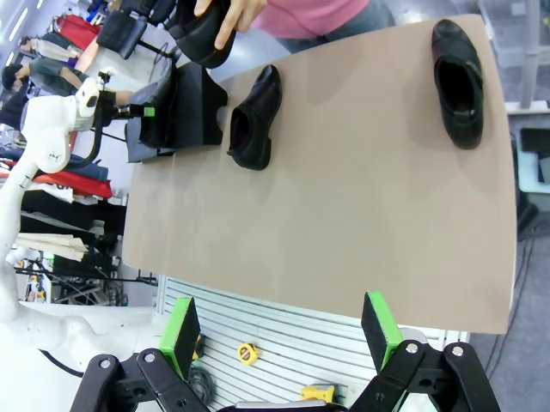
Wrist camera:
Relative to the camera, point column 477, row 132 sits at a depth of 39.9 cm.
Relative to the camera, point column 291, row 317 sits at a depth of 77.2 cm.
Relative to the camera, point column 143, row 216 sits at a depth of 103.8 cm.
